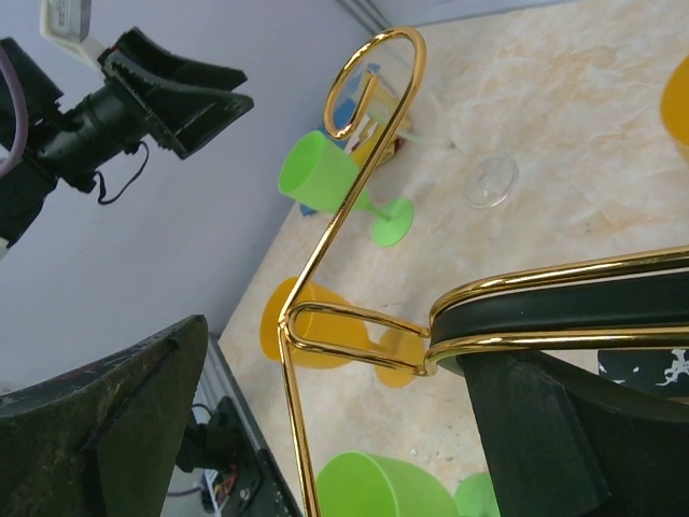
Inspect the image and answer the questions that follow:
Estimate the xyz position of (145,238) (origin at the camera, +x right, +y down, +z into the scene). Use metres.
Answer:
(-0.375, -0.044, 0.792)

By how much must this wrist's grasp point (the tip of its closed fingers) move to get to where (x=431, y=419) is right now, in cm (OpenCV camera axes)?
(9.2, 14.1, 28.1)

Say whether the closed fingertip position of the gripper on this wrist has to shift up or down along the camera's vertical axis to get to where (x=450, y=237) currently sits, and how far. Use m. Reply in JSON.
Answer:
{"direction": "up", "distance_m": 0.049}

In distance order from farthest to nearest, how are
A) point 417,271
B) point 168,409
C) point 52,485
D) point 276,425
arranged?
point 276,425 > point 417,271 > point 168,409 > point 52,485

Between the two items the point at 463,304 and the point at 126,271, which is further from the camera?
the point at 126,271

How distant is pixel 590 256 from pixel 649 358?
0.103m

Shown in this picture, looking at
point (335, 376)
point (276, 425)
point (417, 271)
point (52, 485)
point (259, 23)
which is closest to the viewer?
point (52, 485)

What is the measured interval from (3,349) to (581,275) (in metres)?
0.939

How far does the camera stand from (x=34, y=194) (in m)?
0.399

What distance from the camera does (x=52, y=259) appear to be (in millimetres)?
730

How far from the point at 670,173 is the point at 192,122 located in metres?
0.423

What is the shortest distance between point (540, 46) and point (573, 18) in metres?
0.042

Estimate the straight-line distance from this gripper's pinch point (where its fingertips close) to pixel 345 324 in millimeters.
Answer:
254

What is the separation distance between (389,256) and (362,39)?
1.727 feet

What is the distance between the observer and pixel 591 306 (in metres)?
0.091

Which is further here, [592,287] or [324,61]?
[324,61]

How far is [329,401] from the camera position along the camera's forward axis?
0.550 m

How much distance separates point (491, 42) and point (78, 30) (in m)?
0.499

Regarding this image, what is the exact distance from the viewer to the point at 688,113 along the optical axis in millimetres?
210

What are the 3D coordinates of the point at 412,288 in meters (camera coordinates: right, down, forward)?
(0.084, 0.032, 0.519)

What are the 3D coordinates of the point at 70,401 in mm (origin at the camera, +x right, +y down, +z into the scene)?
(-48, 25, 73)

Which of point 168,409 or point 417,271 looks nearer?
point 168,409

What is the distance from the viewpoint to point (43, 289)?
74.0 cm

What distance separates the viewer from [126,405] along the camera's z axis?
9.1 centimetres

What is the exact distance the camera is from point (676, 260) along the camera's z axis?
8.4 cm

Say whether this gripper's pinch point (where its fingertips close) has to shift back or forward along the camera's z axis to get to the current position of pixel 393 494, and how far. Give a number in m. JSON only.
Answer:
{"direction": "forward", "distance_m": 0.092}

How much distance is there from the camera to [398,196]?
605 millimetres
